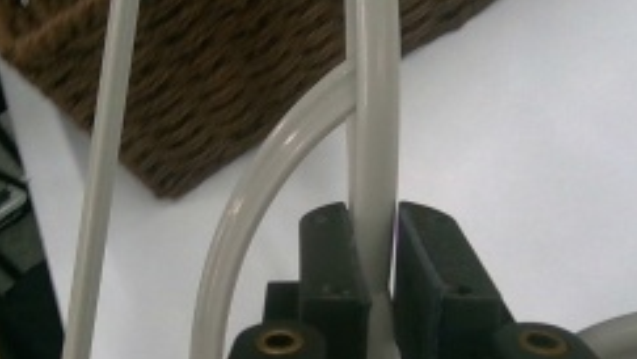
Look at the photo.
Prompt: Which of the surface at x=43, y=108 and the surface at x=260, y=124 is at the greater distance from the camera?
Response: the surface at x=43, y=108

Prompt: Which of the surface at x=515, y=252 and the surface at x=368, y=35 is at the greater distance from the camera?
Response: the surface at x=515, y=252

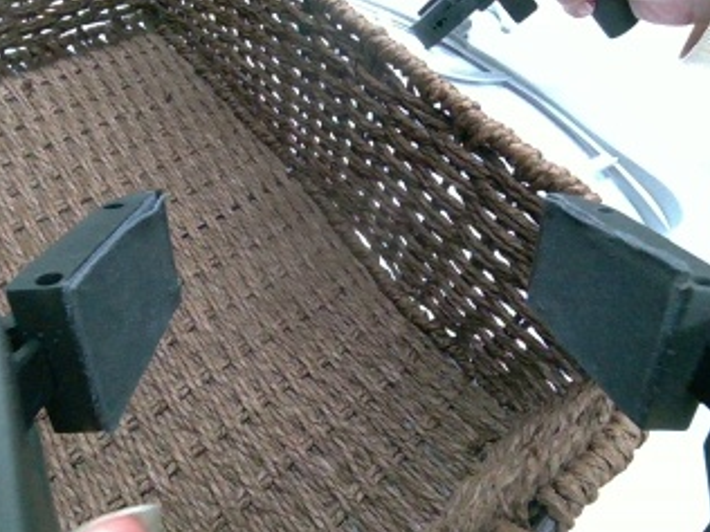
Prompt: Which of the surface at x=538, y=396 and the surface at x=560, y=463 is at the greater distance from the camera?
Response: the surface at x=538, y=396

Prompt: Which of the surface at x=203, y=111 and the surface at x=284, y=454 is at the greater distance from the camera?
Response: the surface at x=203, y=111

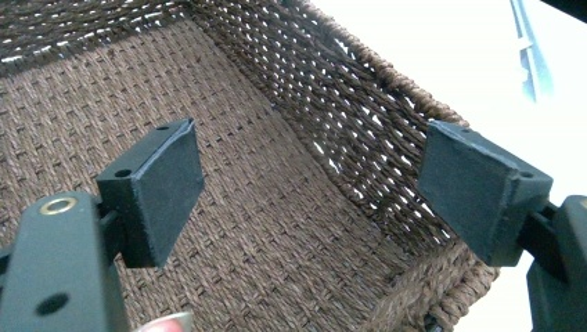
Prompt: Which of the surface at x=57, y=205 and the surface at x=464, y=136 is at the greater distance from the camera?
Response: the surface at x=464, y=136

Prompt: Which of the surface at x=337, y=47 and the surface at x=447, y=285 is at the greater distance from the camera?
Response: the surface at x=337, y=47

